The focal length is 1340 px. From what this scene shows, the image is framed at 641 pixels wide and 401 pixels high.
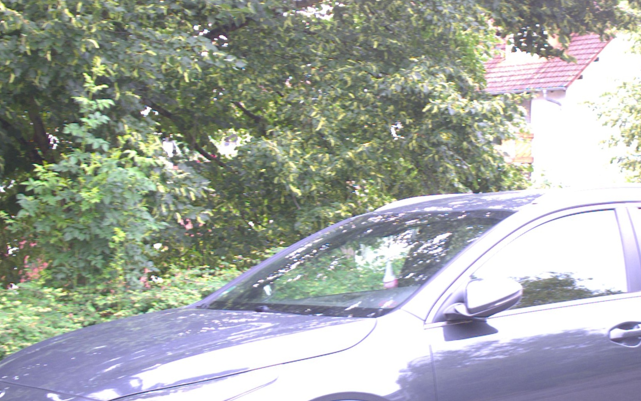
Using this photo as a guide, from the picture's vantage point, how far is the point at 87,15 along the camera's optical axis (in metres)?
7.73

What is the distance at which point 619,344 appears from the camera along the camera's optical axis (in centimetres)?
498

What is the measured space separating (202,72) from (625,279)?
3.95 meters

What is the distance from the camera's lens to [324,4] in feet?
36.4

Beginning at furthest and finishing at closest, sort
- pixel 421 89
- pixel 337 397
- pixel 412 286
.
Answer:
pixel 421 89
pixel 412 286
pixel 337 397

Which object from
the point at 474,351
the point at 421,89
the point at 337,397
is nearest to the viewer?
the point at 337,397

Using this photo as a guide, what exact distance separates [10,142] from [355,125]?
2.67 metres

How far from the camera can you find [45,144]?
1099cm

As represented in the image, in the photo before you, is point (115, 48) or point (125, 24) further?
point (115, 48)

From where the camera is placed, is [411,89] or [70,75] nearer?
[70,75]

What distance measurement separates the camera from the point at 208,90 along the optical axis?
31.4ft

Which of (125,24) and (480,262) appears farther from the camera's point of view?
(125,24)

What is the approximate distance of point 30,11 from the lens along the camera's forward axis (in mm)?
8394

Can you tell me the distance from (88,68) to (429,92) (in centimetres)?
258

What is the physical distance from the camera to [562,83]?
47.0m

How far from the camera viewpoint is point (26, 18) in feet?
26.4

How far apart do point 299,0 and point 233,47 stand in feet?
2.32

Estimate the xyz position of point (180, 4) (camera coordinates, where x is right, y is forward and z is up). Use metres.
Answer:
(-0.97, 9.24, 1.35)

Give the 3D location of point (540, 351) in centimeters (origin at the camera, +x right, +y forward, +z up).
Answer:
(79, 482, -54)

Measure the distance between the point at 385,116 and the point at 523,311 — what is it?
16.8 ft

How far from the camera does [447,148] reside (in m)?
9.25

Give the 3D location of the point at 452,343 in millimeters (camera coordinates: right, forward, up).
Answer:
(460, 4664, -495)

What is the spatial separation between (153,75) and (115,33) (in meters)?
1.19
